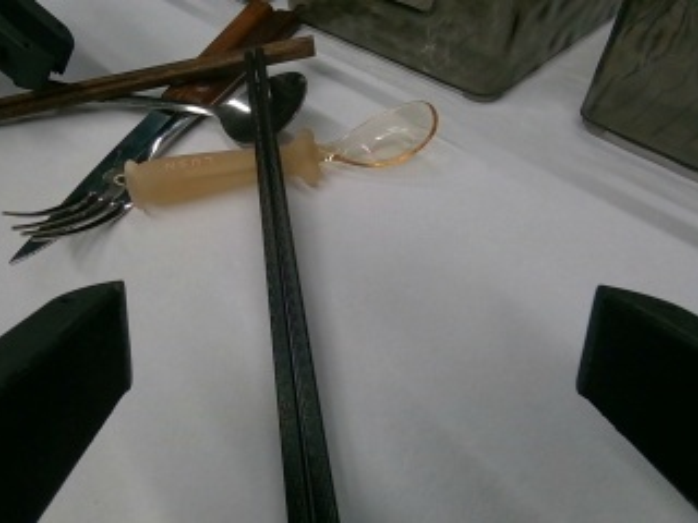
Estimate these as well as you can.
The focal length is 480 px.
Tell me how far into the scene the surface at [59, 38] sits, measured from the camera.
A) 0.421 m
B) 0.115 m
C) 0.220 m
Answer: C)
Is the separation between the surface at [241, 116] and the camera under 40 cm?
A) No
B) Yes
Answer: B)
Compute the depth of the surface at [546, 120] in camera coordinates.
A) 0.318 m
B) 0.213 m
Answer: B)
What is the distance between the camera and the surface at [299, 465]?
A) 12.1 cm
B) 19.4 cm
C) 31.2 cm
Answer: A)
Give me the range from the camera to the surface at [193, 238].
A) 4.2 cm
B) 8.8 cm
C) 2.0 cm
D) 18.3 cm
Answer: D)
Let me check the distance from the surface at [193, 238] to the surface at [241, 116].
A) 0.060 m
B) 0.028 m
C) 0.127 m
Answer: A)
